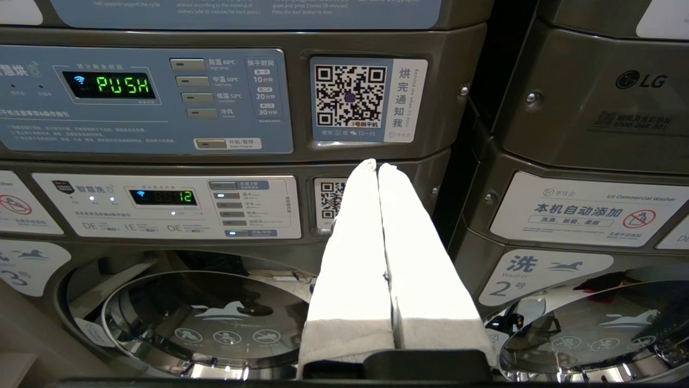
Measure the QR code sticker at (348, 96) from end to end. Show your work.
Physical size ~ 6.2 cm
Opposite edges: (315, 96), (385, 96)
Size in the image = 385 - 315 = 70 px
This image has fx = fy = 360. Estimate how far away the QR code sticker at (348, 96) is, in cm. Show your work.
Distance from the camera = focal length * physical size / size in the image = 360 * 6.2 / 70 = 31.9 cm
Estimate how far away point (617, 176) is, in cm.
37.0
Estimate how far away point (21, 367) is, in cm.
70.2
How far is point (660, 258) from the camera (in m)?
0.46
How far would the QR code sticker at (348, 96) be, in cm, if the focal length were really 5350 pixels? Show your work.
Distance from the camera = focal length * physical size / size in the image = 5350 * 6.2 / 70 = 473.9 cm
